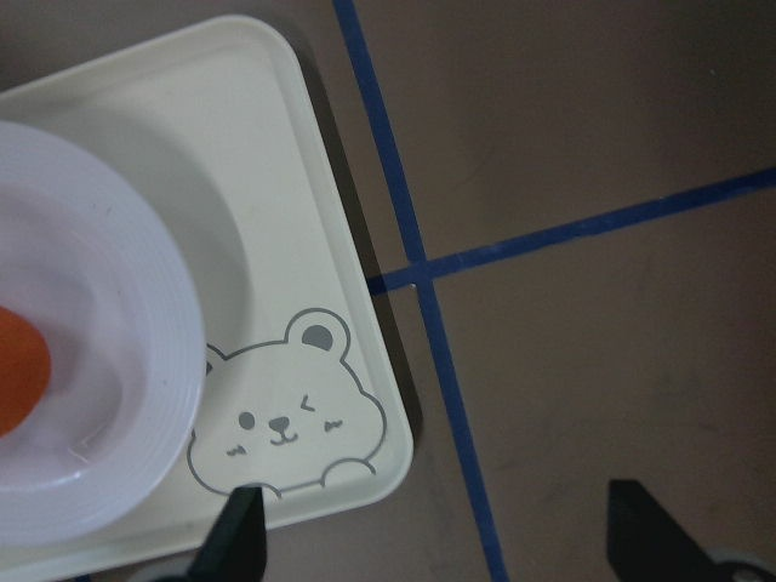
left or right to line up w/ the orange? Left.
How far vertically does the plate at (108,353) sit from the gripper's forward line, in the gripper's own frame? Up 0.6 cm.
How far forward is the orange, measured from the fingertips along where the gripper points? 12.9 cm.
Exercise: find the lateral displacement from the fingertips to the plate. Left 16.8 cm.
